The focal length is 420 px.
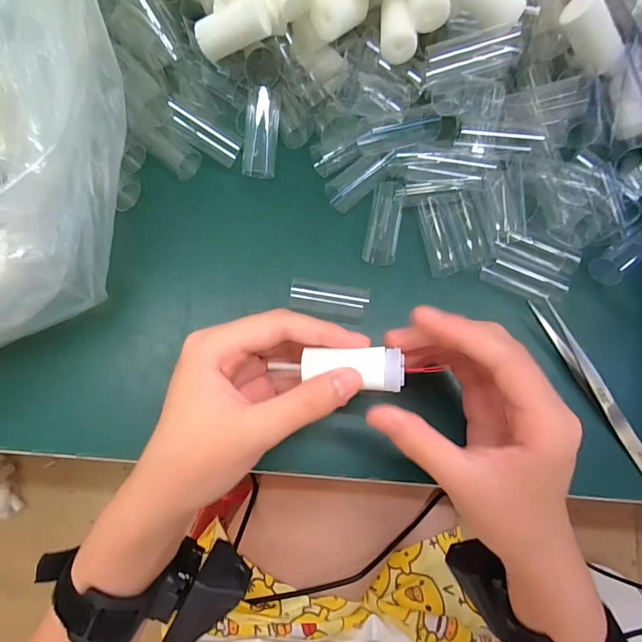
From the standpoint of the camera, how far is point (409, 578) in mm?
404

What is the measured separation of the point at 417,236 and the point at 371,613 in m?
0.374

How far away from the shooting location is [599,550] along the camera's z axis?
1.002 m

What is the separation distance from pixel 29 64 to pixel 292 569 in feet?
1.320

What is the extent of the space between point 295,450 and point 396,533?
0.173 metres

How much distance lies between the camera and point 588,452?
273 millimetres

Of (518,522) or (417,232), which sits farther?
(417,232)

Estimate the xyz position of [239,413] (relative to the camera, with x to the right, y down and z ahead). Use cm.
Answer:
(-3.7, 4.2, 18.1)

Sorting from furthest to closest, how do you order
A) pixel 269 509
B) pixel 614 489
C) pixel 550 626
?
pixel 269 509
pixel 614 489
pixel 550 626

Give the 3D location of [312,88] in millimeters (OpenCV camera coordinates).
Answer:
(-7, -152, 287)

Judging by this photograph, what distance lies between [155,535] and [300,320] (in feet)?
0.414

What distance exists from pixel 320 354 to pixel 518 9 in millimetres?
224

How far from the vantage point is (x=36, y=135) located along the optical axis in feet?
0.602

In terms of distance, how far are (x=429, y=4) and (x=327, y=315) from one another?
0.179 metres

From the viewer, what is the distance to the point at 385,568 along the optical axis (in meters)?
0.419

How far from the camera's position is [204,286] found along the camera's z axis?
262 millimetres

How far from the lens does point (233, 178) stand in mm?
282

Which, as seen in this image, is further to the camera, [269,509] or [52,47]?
[269,509]

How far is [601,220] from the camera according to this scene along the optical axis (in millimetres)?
288

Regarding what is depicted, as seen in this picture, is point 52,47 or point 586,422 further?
point 586,422

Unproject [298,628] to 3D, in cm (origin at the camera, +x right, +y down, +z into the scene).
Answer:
(-2.1, 28.1, 35.6)

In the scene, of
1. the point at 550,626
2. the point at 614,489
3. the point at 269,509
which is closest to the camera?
the point at 550,626

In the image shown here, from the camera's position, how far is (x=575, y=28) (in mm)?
251
